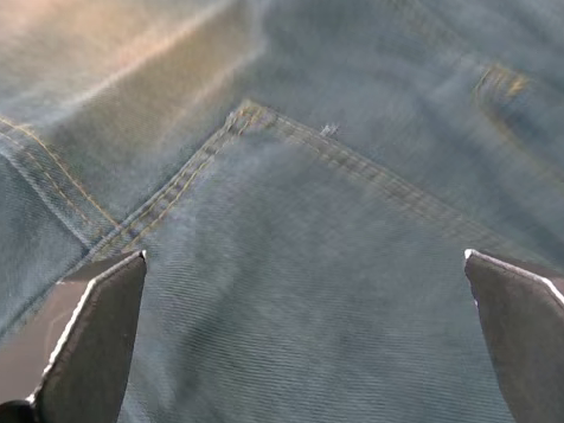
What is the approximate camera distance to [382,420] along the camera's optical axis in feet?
0.43

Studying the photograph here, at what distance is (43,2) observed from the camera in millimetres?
229

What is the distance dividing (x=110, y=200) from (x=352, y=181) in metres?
0.09

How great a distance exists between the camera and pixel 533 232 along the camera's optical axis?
160 millimetres

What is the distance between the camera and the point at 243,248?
0.526 ft

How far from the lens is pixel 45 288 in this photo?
0.486 ft

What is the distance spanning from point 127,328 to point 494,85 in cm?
17.8

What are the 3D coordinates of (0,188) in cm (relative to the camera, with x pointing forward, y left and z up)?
(17.1, 10.5, 0.8)

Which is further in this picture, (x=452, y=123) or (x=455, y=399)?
(x=452, y=123)

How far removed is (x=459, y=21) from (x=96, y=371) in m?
0.21

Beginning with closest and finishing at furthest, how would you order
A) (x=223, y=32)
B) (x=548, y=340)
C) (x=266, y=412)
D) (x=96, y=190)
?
(x=548, y=340), (x=266, y=412), (x=96, y=190), (x=223, y=32)

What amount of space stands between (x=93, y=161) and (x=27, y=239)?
0.126 ft

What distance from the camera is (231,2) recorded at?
0.727 ft

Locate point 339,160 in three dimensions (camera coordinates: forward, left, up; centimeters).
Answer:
(18.1, -2.1, 2.0)

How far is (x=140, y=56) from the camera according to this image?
209 millimetres

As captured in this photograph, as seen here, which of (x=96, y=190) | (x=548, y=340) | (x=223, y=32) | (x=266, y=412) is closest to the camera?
(x=548, y=340)

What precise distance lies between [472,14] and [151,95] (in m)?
0.15

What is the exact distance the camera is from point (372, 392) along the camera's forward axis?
135mm

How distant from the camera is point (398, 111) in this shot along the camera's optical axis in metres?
0.19

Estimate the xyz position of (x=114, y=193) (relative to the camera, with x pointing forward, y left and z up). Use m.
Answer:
(0.171, 0.062, 0.007)

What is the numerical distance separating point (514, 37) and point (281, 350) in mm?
174

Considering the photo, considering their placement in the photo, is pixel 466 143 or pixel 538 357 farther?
pixel 466 143

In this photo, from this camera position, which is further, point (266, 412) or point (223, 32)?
point (223, 32)
